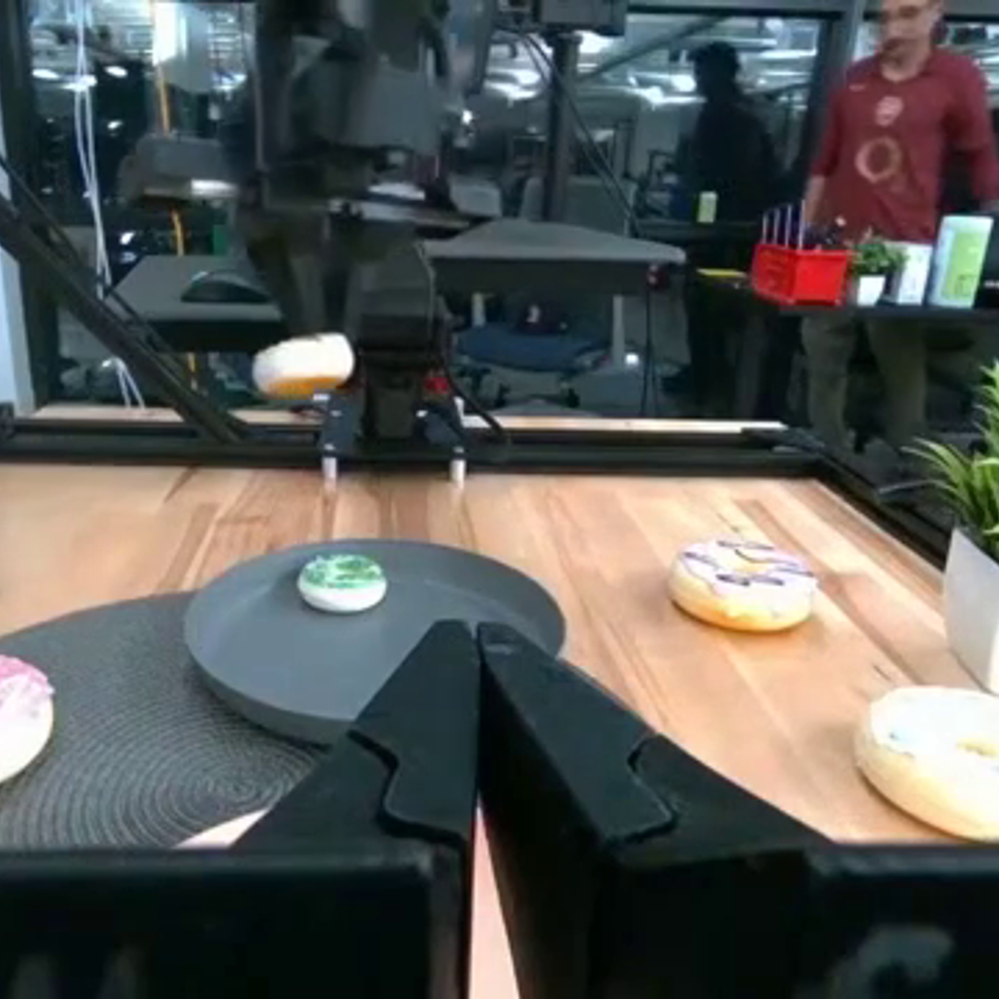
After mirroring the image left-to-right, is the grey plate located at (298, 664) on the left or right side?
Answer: right
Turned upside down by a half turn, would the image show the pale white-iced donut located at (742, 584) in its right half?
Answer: no
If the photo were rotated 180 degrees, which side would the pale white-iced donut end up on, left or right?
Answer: left
